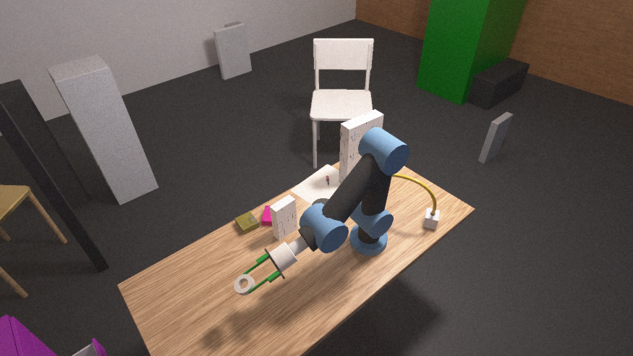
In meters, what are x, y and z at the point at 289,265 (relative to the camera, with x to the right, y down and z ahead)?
(-0.082, 0.263, 1.092)

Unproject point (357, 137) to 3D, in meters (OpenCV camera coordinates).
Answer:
(0.172, -0.170, 1.504)

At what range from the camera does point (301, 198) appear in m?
1.590

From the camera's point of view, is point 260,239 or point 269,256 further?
point 260,239

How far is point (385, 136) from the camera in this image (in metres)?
1.100

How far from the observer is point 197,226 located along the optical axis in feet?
7.775

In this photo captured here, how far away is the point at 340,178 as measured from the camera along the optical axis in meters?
1.663

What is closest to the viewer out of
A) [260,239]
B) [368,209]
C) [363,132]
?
[368,209]

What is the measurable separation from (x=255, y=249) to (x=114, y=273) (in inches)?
48.10

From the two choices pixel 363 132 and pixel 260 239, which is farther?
pixel 363 132

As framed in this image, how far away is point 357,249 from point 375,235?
110 millimetres

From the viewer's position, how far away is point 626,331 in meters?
1.796

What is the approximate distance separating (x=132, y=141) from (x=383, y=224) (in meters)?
1.841

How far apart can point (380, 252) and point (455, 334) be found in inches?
31.88

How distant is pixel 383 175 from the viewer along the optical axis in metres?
1.141

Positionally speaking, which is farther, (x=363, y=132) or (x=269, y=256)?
(x=363, y=132)

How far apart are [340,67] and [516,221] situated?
1.597 meters

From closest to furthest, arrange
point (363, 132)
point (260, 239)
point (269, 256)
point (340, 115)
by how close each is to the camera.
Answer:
point (269, 256), point (260, 239), point (363, 132), point (340, 115)

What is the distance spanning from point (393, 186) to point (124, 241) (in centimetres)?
173.1

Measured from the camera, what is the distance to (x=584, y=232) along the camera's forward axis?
2.274 m

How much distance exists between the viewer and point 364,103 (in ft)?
8.596

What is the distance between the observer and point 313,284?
1263 mm

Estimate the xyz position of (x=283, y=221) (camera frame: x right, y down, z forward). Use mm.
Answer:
(-123, 166, 1370)
